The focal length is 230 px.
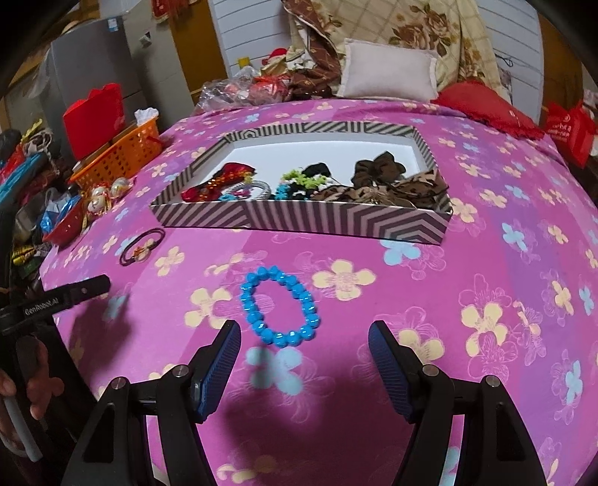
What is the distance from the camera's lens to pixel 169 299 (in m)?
0.19

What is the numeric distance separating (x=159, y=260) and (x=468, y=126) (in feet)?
2.29

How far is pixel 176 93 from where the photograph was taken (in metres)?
1.10

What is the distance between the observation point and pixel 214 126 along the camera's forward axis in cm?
60.4

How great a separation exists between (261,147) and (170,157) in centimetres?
30.9

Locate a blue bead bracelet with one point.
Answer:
(278, 305)

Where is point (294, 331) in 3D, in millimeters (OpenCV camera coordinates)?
(-4, 43, 148)

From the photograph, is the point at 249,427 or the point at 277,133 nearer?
the point at 249,427

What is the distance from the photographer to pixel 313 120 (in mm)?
425

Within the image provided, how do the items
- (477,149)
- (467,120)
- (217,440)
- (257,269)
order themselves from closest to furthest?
1. (217,440)
2. (257,269)
3. (477,149)
4. (467,120)

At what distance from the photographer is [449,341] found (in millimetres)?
128

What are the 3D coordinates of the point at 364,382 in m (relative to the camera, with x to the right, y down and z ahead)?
(0.039, 0.071, 0.124)

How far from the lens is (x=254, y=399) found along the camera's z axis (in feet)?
0.42

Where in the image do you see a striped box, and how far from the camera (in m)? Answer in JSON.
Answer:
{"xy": [299, 221], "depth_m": 0.200}

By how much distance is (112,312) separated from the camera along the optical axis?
19.1 centimetres

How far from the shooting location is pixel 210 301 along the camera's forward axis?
18.1 cm

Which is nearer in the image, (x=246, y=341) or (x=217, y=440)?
(x=217, y=440)

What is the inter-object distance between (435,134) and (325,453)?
0.51 meters

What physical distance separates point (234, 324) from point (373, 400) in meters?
0.09
